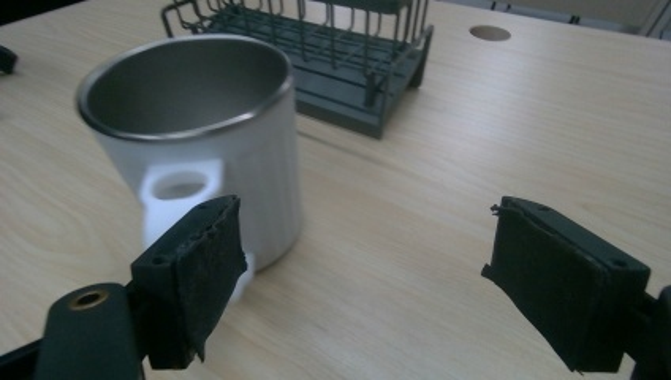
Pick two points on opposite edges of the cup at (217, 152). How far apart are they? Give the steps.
Real span ≈ 7.4 cm
Opposite edges: (111, 159), (296, 148)
Apparent span = √((296 - 111)² + (159 - 148)²) = 185 px
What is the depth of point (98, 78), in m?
0.146
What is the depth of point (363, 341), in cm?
16.9
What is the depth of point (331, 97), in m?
0.290
